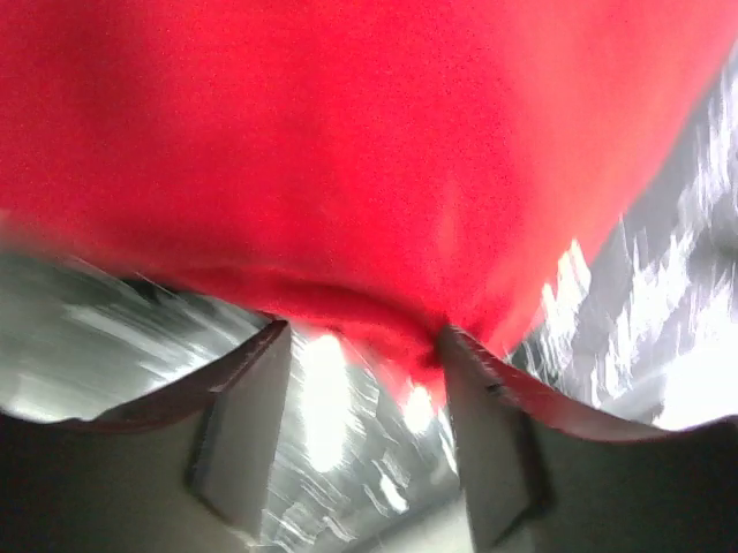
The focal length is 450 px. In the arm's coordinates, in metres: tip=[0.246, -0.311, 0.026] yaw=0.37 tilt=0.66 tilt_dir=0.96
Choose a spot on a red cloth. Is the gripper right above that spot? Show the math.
Red cloth: at (377, 172)
Where the gripper would land: (339, 313)
Gap right in the image: about 0.018 m
Gap up in the image: about 0.048 m
Image right, in the arm's axes = (cos(yaw), sin(yaw)) = (cos(0.37), sin(0.37)) = (0.932, 0.362)
Image up, in the arm's axes = (-sin(yaw), cos(yaw)) = (-0.362, 0.932)
Move = gap right * image right + gap up * image up = 0.018 * (0.932, 0.362) + 0.048 * (-0.362, 0.932) = (-0.001, 0.051) m
Target = tip + move = (0.246, -0.311) + (-0.001, 0.051) = (0.245, -0.260) m
Distance to move = sqrt((-0.001)^2 + 0.051^2) = 0.051 m
Lined up (within 0.02 m)? 0.051 >= 0.02, so no
